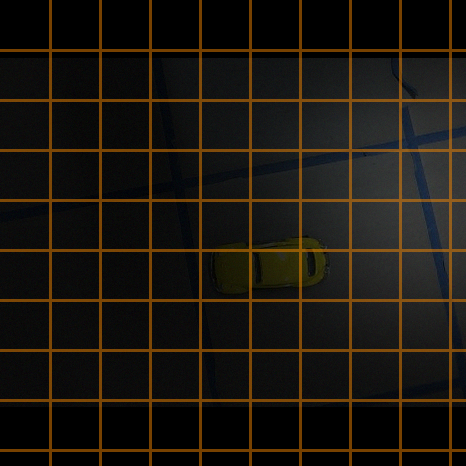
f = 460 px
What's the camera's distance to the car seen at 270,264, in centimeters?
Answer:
42.1
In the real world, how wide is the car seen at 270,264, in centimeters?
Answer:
4.0
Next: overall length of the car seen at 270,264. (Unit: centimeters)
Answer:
11.3
